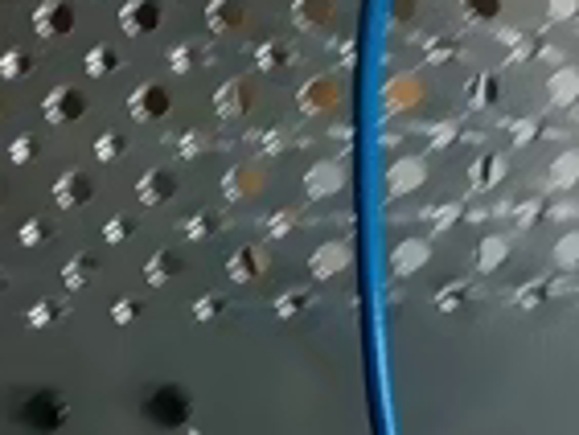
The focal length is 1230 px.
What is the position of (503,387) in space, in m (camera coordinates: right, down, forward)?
(0.053, 0.042, 0.301)

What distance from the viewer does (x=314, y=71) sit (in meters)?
0.299

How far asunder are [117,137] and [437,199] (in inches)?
3.07

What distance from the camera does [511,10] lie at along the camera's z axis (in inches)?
11.59

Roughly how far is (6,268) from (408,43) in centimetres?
11.1

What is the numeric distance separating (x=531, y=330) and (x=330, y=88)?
7.6 centimetres

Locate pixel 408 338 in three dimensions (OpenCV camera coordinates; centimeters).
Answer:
(2.9, 3.0, 30.2)

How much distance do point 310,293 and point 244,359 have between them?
2.3 centimetres

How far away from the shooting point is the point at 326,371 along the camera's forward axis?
0.999ft

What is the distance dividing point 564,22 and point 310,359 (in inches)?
4.00

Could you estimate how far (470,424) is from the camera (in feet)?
0.991

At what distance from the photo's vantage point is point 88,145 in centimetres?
30.5

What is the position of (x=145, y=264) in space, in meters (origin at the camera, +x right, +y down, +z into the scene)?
(-0.035, 0.012, 0.306)

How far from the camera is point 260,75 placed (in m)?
0.300

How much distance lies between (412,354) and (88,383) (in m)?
0.080

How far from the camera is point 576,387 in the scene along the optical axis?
299 mm

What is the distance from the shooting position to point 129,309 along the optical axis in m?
0.310

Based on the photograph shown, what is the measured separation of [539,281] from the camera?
0.298 metres
